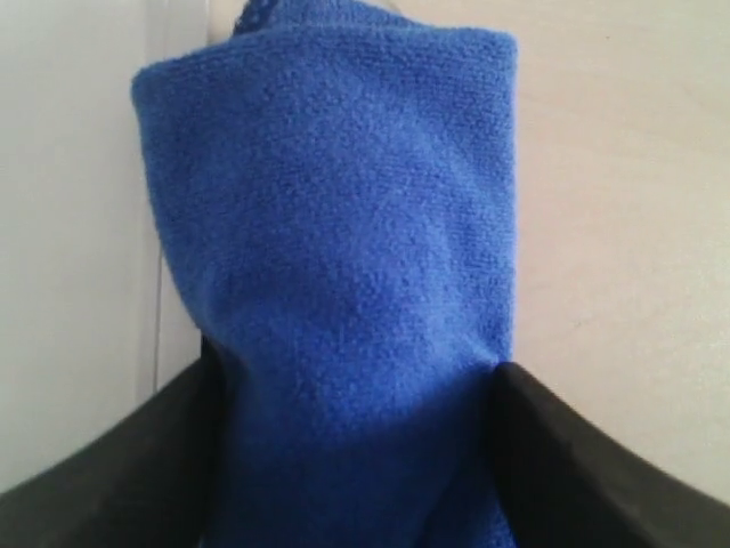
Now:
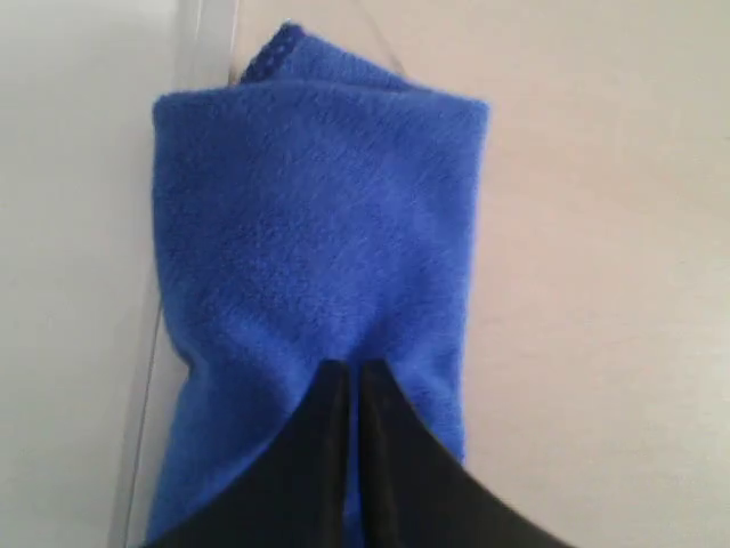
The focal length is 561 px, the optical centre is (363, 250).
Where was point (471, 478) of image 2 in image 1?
on the gripper
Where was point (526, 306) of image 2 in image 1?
[576, 265]
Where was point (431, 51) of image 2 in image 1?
out of view
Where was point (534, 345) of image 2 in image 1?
[589, 307]
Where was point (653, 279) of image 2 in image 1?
out of view
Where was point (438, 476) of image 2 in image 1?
on the gripper
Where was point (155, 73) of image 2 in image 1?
[127, 47]
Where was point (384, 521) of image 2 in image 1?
on the gripper
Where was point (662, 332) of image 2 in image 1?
out of view
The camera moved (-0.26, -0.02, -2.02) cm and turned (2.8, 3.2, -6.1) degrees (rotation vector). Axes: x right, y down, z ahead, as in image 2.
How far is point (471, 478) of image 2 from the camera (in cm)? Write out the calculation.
In image 1: it moves with the camera, so can't triangulate
Depth by eye ~ 7.6 cm
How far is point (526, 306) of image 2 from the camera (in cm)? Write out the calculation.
In image 1: (576, 265)
Lens distortion: small
Corrected for the turn = (576, 265) rotated by (-2.8, -3.2, 6.1) degrees = (537, 312)
Disparity in x = 537 - 526 = 11 px
Pixels from centre = 537 - 363 = 174 px
Depth = (focal length * move right - pixels from centre * move ahead) / disparity = (561 * (-0.26) - 174 * (-2.02)) / 11 = (-145.86 - (-351.48)) / 11 = 205.62 / 11 = 18.7 cm
